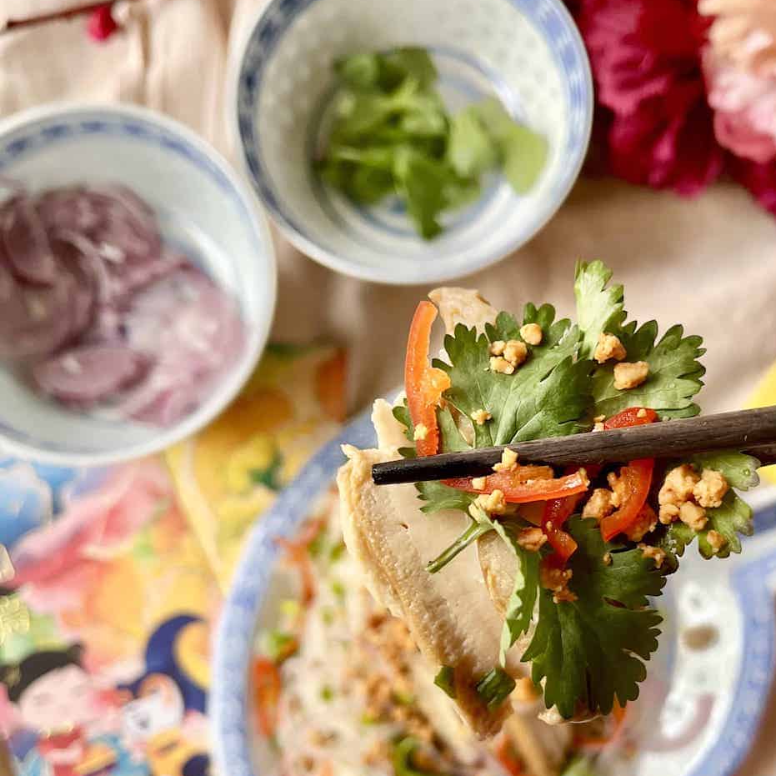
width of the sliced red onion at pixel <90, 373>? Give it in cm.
around 1.7 centimeters
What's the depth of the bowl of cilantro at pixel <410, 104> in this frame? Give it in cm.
around 47.9 centimeters
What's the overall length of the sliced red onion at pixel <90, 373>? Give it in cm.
around 3.1 centimeters
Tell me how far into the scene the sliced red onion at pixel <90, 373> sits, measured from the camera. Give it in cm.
around 47.6 centimeters
